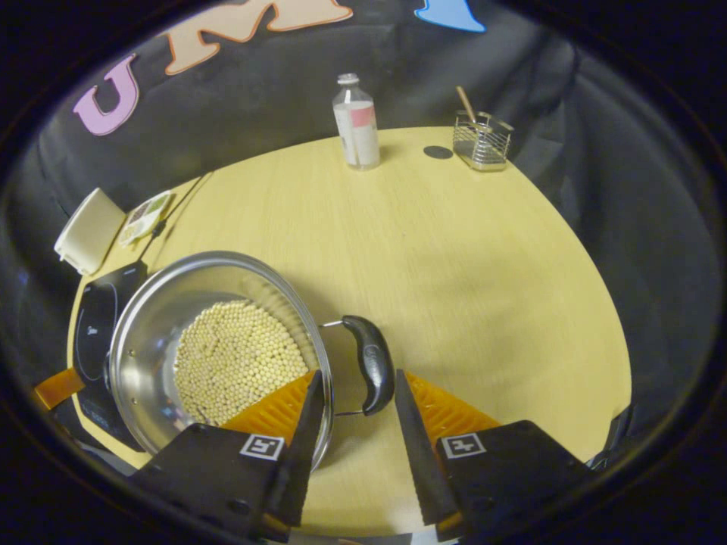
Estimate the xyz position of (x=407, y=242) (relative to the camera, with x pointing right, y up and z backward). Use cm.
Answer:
(5.5, 4.2, -29.4)

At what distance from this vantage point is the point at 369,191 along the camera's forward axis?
0.356 meters

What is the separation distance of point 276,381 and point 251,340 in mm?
60

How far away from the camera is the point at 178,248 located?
0.342 meters

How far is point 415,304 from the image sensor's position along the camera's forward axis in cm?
24.9

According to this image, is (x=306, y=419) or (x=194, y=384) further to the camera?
(x=194, y=384)

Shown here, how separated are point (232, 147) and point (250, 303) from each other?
0.465 metres

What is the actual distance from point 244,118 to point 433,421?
24.67 inches

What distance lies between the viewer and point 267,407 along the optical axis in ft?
0.317

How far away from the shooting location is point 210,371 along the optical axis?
0.220m

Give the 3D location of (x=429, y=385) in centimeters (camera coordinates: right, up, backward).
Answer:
(3.9, -7.4, -12.3)

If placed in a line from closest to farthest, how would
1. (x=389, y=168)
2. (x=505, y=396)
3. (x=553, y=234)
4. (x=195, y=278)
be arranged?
(x=505, y=396)
(x=195, y=278)
(x=553, y=234)
(x=389, y=168)

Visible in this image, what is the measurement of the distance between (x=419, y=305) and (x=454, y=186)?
23.6 cm

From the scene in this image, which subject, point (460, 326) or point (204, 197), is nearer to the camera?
point (460, 326)

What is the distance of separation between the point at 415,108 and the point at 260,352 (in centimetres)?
60.7

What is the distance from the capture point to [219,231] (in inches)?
13.75

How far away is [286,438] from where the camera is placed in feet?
0.240

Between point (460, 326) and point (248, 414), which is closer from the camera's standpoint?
point (248, 414)

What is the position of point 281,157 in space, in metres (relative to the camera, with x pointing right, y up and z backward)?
(-0.182, 0.294, -0.465)

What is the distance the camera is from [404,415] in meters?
0.107

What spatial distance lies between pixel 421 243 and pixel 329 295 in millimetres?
132

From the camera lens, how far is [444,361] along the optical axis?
0.695 feet

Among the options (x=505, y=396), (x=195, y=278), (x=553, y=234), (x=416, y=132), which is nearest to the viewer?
(x=505, y=396)
